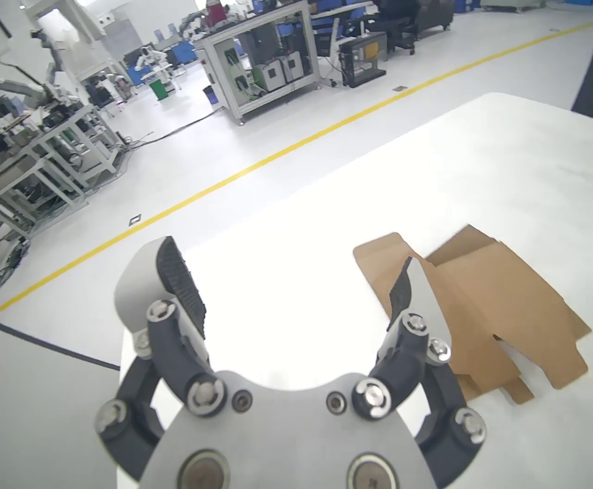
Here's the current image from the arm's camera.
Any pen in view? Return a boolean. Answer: false
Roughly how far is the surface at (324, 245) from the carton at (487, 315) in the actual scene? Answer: 23.2 centimeters
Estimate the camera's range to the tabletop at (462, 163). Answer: 39.9 centimeters
